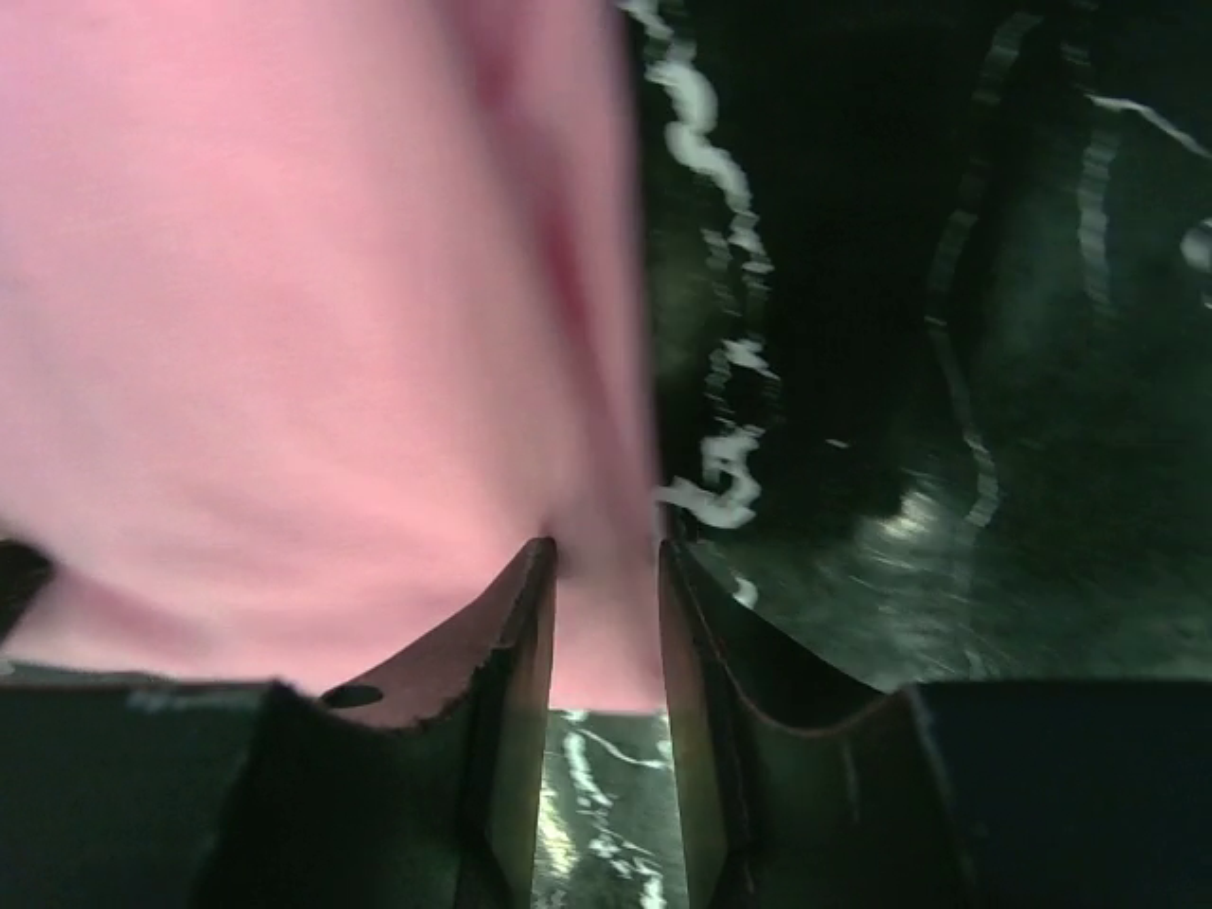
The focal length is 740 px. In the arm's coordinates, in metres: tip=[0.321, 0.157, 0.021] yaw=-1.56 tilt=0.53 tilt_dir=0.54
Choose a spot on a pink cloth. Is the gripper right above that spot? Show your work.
Pink cloth: pixel (322, 326)
Spot straight below the gripper: (619, 533)
Gap right in the picture ≈ -0.064 m
Gap up in the picture ≈ 0.042 m
Picture right, in the arm's axes = (cos(yaw), sin(yaw)) = (cos(-1.56), sin(-1.56)) = (0.011, -1.000)
Picture up, in the arm's axes = (-sin(yaw), cos(yaw)) = (1.000, 0.011)
Move = gap right · picture right + gap up · picture up = -0.064 · (0.011, -1.000) + 0.042 · (1.000, 0.011) = (0.041, 0.064) m
Target = tip + move = (0.321, 0.157) + (0.041, 0.064) = (0.362, 0.221) m
Length of the move = √(0.041² + 0.064²) = 0.076 m
Lined up (within 0.02 m)? 0.076 ≥ 0.02, so no
